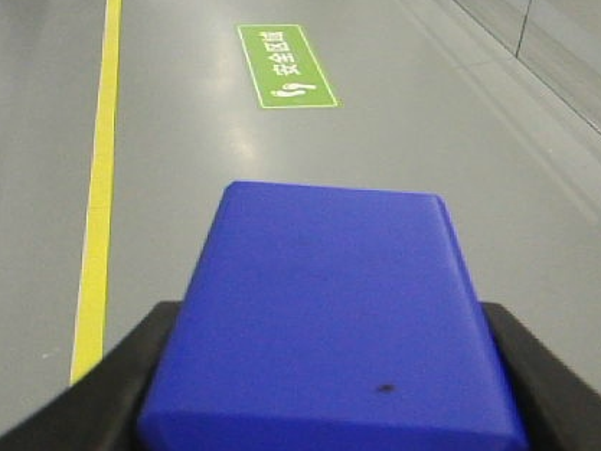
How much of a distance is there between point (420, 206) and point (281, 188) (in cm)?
2.8

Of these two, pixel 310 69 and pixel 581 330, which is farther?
pixel 310 69

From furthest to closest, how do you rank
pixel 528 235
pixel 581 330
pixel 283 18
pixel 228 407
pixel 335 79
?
1. pixel 283 18
2. pixel 335 79
3. pixel 528 235
4. pixel 581 330
5. pixel 228 407

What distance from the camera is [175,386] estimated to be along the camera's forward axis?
91 millimetres

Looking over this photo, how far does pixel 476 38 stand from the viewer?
2940 millimetres

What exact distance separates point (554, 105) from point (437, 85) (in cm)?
41.0

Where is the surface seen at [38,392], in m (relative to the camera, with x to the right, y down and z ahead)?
(-0.469, 0.298, 1.343)

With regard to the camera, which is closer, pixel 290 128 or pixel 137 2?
pixel 290 128

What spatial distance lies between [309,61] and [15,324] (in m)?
1.531

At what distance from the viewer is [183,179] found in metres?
1.934

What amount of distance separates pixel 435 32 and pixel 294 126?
107.4 centimetres

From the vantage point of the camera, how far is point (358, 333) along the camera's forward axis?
0.103 metres

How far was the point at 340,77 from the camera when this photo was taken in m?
2.531

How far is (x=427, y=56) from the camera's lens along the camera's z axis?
8.960 feet

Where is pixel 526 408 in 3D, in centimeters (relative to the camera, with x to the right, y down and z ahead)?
(2.9, 2.3, 9.1)

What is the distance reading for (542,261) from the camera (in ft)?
5.703

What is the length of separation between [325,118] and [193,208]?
2.085ft

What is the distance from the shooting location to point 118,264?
5.373ft

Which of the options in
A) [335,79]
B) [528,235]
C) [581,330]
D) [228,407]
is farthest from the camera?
[335,79]

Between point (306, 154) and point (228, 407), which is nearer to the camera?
point (228, 407)

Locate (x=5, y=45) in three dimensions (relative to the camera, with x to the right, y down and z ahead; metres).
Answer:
(-1.041, -0.640, 2.563)

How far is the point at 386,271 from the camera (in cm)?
11.8
